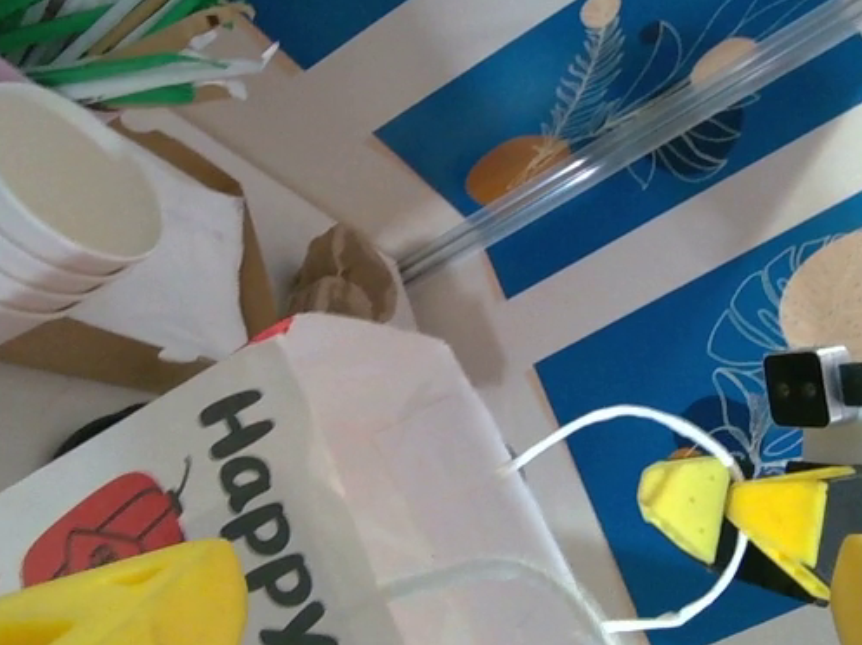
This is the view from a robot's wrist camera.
Is a rightward sweep from the image centre the one that risks meeting the white paper cup at (58,179)? Answer: No
Suppose the image is mirrored so that its left and right trade places. Is the white paper cup at (58,179) then on the left or right side? Answer: Right
